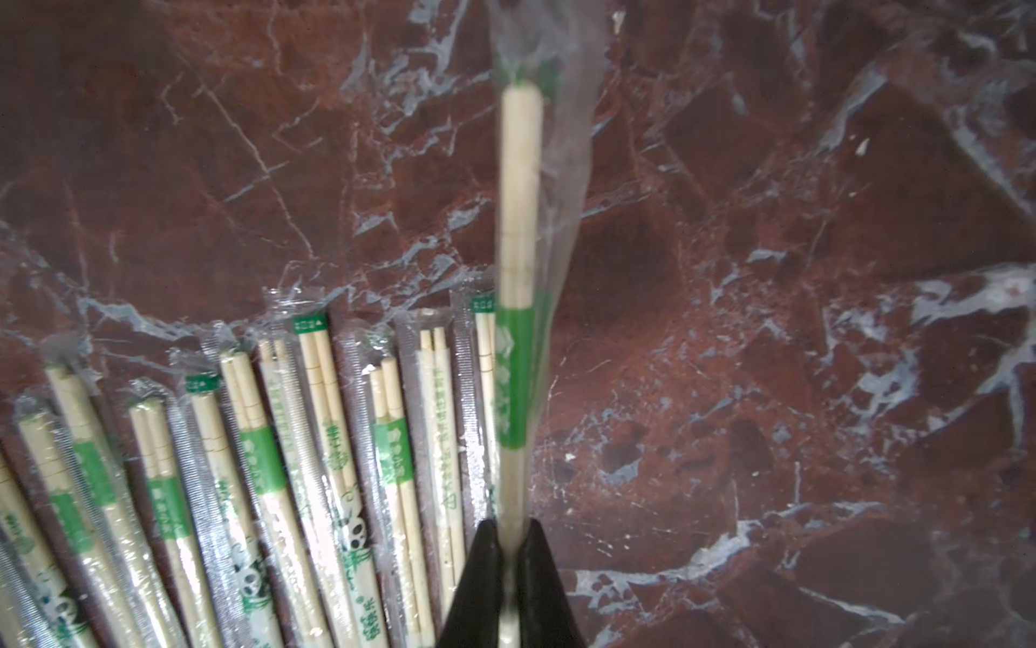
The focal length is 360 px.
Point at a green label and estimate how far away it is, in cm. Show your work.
Pixel: (390, 433)
Edge pixels: (389, 422), (398, 484)
Size in pixels = √((398 - 389)² + (484 - 422)²) = 63 px
True size ≈ 2.6 cm
Depth = focal length × true size / size in pixels = 360 × 2.6 / 63 = 14.9 cm
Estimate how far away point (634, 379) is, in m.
0.152
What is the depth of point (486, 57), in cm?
13.0
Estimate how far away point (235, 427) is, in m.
0.153
